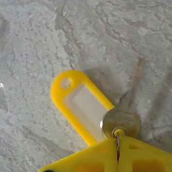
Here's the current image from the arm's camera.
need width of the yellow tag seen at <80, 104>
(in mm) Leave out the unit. 22
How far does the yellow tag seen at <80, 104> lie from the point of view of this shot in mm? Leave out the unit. 105
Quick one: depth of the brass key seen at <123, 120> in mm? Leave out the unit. 98
